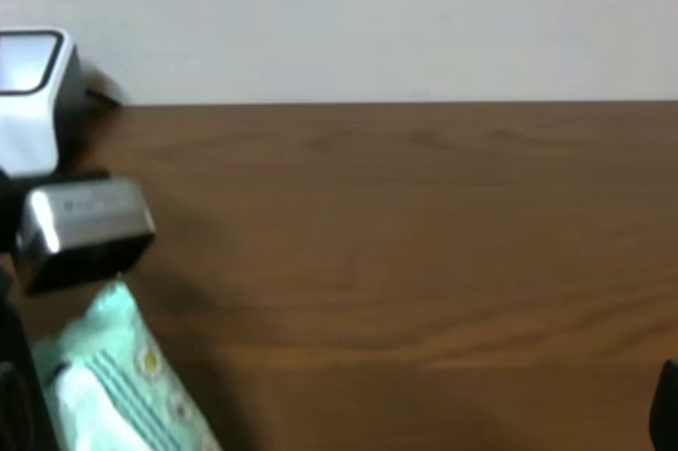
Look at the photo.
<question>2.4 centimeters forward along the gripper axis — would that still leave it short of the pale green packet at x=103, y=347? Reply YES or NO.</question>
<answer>YES</answer>
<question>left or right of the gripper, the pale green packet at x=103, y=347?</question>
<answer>left</answer>
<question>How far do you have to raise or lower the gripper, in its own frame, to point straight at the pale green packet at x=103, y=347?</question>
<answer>down by 3.4 centimeters</answer>
